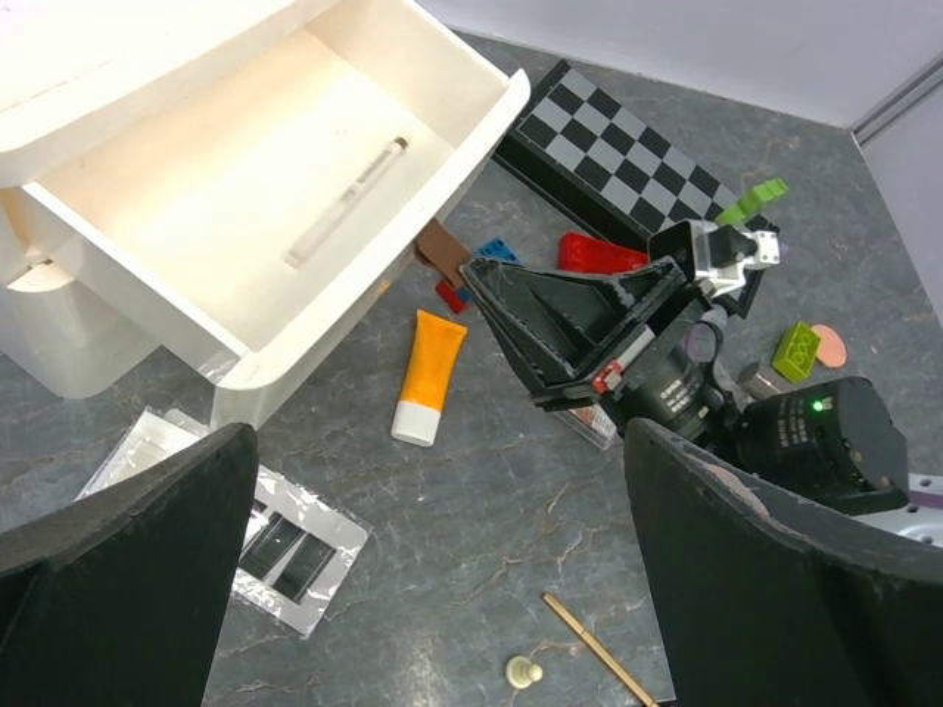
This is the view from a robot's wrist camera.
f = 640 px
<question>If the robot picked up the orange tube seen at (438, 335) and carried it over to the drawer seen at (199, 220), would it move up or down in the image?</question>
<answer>up</answer>
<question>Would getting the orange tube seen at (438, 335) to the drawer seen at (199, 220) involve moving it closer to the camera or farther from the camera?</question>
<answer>closer</answer>
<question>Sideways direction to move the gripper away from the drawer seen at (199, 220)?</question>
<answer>right</answer>
